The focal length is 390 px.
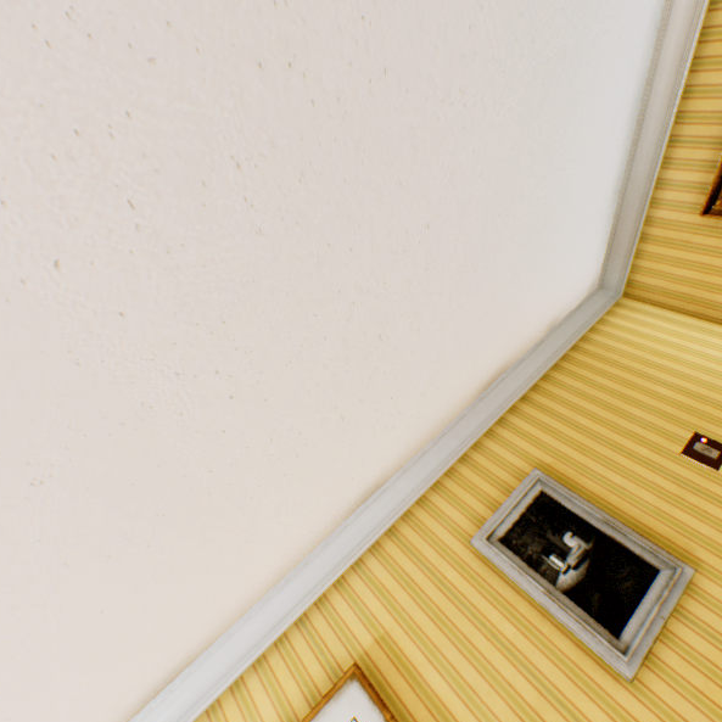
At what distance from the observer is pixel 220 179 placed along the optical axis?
4.39 feet

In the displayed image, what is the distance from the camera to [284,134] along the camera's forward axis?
141 cm

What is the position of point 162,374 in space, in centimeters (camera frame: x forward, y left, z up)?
(148, 76, -5)

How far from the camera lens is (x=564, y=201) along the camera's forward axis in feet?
9.56

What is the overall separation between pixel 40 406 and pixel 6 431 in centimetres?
12

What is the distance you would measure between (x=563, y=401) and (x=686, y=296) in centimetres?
161

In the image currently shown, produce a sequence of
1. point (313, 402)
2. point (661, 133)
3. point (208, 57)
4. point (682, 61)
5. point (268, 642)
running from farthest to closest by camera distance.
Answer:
point (661, 133) > point (682, 61) > point (268, 642) > point (313, 402) > point (208, 57)

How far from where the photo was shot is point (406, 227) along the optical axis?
1.98m

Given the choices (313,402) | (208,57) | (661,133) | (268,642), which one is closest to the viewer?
(208,57)

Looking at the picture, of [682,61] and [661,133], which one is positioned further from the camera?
[661,133]

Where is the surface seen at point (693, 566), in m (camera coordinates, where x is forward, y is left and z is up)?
(2.25, -1.95, -1.21)

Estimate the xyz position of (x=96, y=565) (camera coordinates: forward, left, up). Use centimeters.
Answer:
(164, 113, -87)

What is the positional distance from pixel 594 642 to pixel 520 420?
1542mm

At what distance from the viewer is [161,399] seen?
1.52 m

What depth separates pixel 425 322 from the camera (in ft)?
7.97

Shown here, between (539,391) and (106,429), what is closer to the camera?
(106,429)

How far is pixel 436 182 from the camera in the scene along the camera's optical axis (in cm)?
199

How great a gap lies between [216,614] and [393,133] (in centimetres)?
276

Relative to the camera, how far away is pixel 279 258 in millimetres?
1601

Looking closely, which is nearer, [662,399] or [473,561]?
[473,561]

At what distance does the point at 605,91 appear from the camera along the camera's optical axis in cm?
265

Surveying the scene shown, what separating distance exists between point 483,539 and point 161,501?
1.97m

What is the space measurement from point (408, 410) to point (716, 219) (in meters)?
2.92
